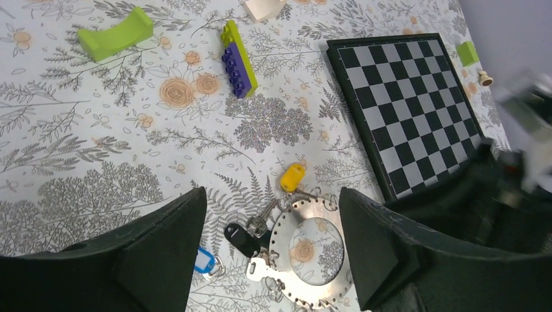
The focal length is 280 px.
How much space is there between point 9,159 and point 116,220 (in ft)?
0.354

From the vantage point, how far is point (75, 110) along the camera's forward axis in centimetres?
29.0

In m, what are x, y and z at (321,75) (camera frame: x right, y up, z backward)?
(0.071, 0.134, -0.448)

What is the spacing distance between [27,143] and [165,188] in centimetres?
13.3

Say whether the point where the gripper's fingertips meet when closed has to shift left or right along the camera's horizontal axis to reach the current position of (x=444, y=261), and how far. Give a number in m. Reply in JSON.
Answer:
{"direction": "right", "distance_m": 0.037}

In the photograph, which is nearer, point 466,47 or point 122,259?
point 122,259

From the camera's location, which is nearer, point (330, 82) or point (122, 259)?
point (122, 259)

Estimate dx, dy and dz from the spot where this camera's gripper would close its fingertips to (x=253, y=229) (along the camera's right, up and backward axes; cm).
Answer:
(-2.7, -6.7, -18.9)

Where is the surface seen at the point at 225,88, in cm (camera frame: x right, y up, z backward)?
(-6.8, 9.3, -37.0)

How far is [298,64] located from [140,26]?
0.728 ft

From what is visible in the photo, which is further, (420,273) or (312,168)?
(312,168)

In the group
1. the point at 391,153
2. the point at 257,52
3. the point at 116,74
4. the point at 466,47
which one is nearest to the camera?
the point at 116,74

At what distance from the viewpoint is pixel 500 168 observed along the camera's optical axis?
7.54 inches

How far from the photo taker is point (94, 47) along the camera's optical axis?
0.292 meters

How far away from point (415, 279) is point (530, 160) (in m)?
0.175

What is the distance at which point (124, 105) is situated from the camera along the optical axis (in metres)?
0.311

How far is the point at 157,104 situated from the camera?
0.327 meters

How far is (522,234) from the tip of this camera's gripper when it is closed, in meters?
0.173

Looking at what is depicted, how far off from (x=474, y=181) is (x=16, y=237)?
14.83 inches

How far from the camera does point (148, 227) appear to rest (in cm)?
8.8

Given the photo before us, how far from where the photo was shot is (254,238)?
33.6cm

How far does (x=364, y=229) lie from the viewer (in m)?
0.108

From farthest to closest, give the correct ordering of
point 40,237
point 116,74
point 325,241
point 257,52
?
point 257,52, point 325,241, point 116,74, point 40,237

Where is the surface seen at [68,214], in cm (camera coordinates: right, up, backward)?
(-20.0, -5.4, -26.6)

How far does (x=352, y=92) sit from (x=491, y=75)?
1.607ft

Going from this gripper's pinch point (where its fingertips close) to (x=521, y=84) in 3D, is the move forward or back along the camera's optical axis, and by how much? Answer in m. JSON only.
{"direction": "forward", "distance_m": 0.019}

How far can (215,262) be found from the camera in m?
0.311
